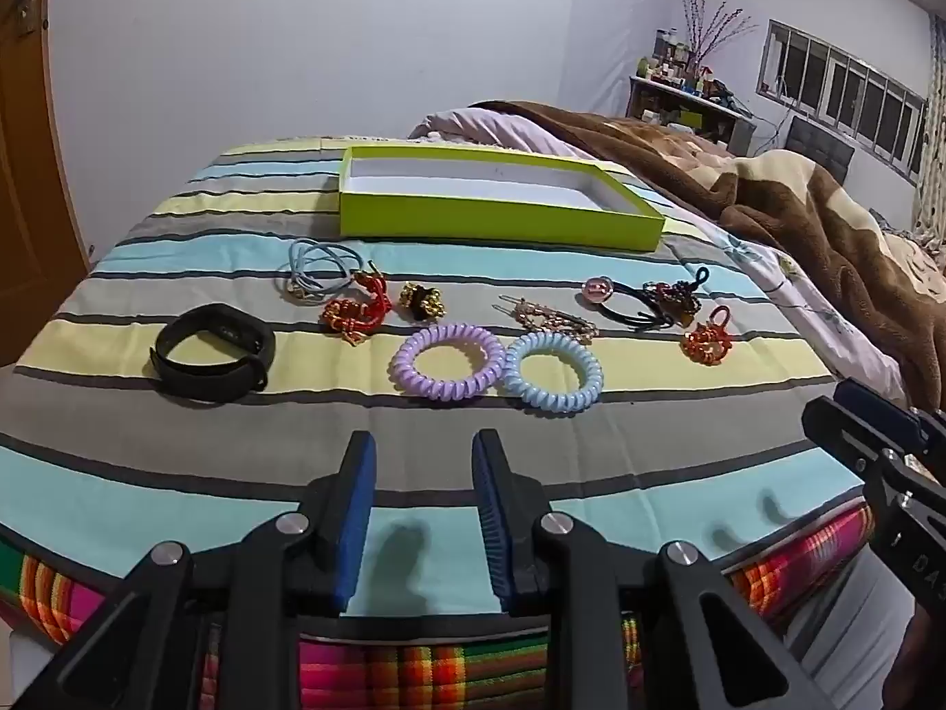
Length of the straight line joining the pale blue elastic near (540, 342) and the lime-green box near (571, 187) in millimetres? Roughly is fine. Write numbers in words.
two hundred ninety-nine millimetres
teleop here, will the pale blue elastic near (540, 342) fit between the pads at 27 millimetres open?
nope
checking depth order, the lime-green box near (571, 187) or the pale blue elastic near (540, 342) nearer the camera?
the pale blue elastic
